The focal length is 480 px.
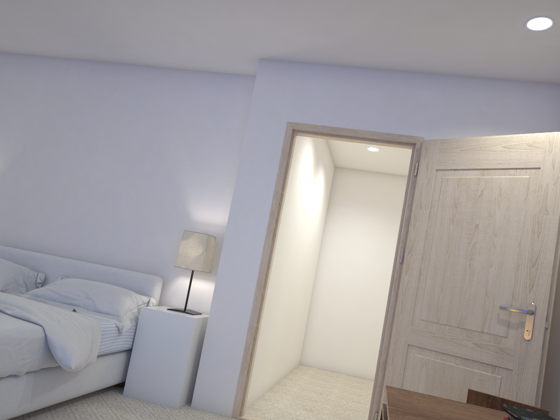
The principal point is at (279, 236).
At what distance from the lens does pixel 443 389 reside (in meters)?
2.77

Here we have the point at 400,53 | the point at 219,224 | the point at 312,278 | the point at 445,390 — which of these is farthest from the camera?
the point at 312,278

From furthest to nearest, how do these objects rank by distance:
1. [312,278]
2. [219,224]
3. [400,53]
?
[312,278]
[219,224]
[400,53]

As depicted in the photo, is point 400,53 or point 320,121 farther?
point 320,121

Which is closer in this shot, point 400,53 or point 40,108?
point 400,53

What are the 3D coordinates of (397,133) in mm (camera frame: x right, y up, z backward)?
(791, 686, -3249)

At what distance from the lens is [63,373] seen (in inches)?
104

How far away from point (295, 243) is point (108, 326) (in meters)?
1.87

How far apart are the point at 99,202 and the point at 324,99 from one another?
78.4 inches

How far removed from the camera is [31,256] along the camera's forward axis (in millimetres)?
3824

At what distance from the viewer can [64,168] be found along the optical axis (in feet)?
13.3

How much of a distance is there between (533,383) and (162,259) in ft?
8.66

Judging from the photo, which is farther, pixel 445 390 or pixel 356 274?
pixel 356 274

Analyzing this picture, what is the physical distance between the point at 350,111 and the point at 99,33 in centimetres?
195

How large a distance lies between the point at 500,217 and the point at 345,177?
345cm

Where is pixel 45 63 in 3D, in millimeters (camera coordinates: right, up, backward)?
(-2050, 1507, -4236)

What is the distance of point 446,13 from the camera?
2578 millimetres

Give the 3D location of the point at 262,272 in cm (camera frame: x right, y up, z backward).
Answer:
(-12, -25, -331)

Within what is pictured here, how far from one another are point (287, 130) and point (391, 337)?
1.56 metres

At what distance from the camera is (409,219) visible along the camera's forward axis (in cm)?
316

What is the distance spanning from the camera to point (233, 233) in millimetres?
3385

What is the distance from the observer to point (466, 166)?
293cm

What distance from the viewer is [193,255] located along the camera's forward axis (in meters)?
3.45
